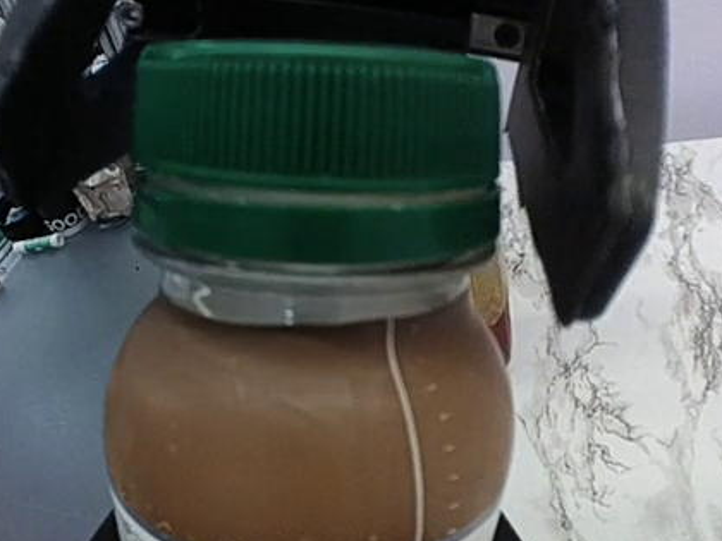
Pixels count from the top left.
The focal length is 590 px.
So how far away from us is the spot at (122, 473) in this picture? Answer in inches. 2.3
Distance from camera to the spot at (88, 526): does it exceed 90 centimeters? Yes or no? no
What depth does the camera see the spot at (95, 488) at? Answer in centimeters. 43.5
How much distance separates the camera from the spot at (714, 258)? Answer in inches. 19.5
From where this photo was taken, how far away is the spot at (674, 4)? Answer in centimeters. 58.8
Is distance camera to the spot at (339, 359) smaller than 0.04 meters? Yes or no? no
